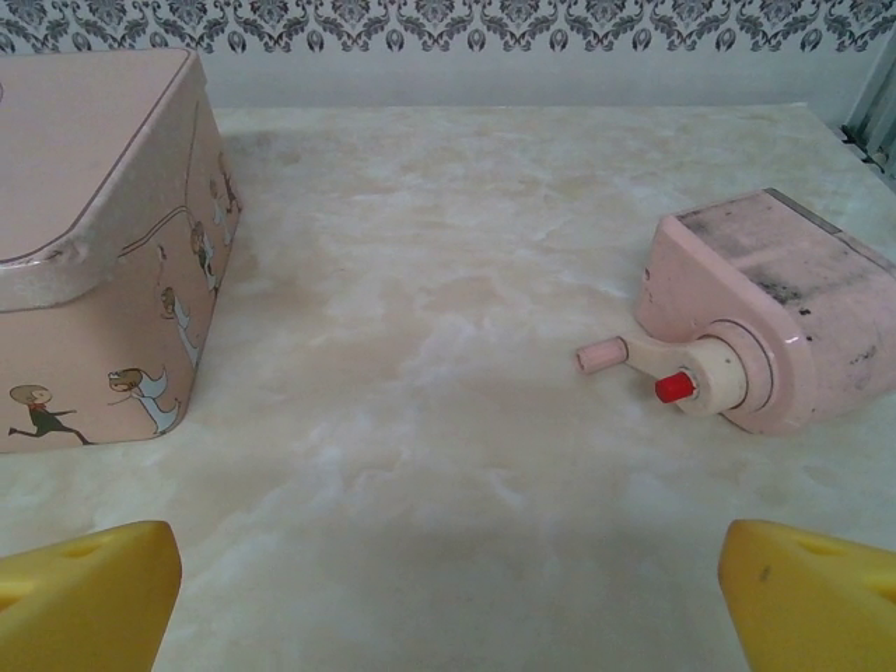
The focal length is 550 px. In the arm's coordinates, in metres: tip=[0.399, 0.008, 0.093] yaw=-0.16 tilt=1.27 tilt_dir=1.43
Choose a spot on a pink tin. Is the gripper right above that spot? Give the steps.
Pink tin: at (119, 202)
Where the gripper would land: below the image
Error right in the image ≈ -0.108 m
Error up in the image ≈ 0.116 m
Image right, in the arm's axes = (cos(yaw), sin(yaw)) = (cos(-0.16), sin(-0.16)) = (0.987, -0.159)
Image up, in the arm's axes = (-sin(yaw), cos(yaw)) = (0.159, 0.987)
Move = error right · image right + error up · image up = -0.108 · (0.987, -0.159) + 0.116 · (0.159, 0.987) = (-0.088, 0.132) m
New position = tip + move = (0.399, 0.008) + (-0.088, 0.132) = (0.311, 0.140) m
Length of the move = √((-0.088)² + 0.132²) = 0.159 m
Lined up (within 0.02 m)? 0.159 ≥ 0.02, so no
